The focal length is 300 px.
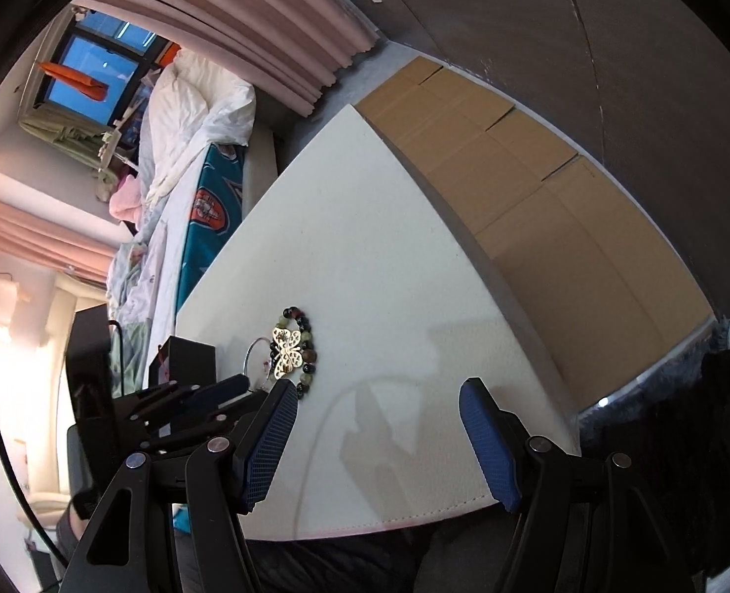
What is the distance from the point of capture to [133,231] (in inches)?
65.34

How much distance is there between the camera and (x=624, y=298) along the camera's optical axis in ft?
1.289

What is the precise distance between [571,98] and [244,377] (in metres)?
0.702

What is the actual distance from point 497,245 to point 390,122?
66.8cm

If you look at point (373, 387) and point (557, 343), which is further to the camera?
point (557, 343)

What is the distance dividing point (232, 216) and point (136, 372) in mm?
499

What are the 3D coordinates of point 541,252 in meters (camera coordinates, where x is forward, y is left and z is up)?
(0.523, -0.345, 0.089)

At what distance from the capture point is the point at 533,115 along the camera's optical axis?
1.972ft

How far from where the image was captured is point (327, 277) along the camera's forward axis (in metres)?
0.219

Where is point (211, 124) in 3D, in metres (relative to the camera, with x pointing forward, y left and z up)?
(0.942, 0.604, 0.675)

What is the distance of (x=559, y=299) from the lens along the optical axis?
47.7 cm

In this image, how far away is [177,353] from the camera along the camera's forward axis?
0.278 meters

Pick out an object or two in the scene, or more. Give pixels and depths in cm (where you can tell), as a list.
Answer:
- bracelet (309, 357)
- bed (174, 140): 113.2 cm

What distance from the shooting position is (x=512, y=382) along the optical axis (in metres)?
0.115

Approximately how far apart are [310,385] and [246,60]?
148.7 centimetres

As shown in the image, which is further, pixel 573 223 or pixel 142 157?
pixel 142 157

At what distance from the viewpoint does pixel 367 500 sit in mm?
142
